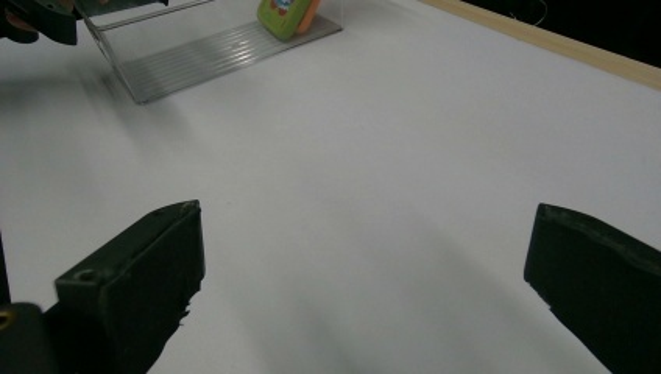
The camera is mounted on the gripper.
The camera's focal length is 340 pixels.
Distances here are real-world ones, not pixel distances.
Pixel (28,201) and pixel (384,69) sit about 12.8 inches from each other.
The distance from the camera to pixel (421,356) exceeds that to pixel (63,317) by 4.5 inches.
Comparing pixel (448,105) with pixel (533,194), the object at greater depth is pixel (448,105).
